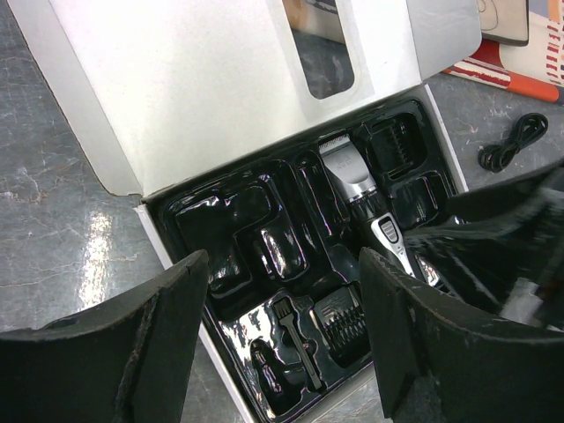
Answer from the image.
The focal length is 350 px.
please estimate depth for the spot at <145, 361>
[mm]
From the viewpoint of this photo, the spot at <145, 361> is 84 millimetres away.
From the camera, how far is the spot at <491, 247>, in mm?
The spot at <491, 247> is at a depth of 184 millimetres.
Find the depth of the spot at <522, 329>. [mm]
The spot at <522, 329> appears at a camera distance of 68 millimetres.
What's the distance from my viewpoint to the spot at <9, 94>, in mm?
The distance between the lens and the spot at <9, 94> is 250 millimetres.
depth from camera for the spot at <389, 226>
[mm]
Relative to the camera, the spot at <389, 226> sits at a depth of 298 millimetres.
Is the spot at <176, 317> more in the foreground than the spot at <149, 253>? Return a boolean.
true
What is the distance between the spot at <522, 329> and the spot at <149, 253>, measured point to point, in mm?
The spot at <149, 253> lies at a distance from the spot at <522, 329> of about 267 millimetres.
